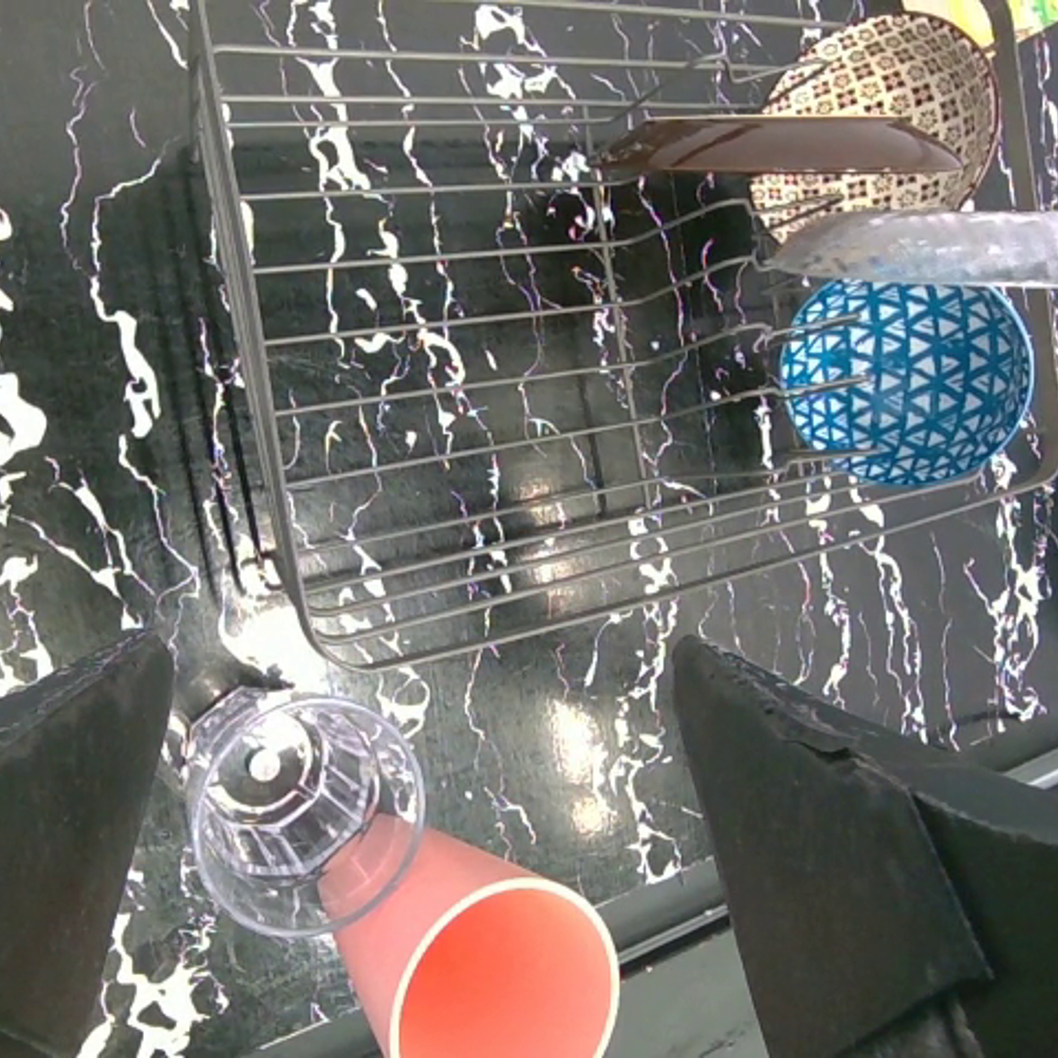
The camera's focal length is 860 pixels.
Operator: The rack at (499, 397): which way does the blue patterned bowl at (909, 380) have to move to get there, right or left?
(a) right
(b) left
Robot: (b) left
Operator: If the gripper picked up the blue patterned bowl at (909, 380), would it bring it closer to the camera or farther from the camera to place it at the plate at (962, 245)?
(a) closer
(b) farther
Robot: (a) closer
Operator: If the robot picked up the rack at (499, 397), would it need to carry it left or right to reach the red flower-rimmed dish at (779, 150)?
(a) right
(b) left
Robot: (a) right
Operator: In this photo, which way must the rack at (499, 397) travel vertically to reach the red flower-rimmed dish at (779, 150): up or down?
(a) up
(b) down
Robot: (a) up
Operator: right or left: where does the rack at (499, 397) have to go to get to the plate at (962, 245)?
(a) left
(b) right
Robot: (b) right
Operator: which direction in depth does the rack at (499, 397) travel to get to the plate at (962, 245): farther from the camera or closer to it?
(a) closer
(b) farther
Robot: (a) closer
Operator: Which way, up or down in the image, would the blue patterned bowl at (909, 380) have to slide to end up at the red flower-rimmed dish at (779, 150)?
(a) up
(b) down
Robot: (a) up
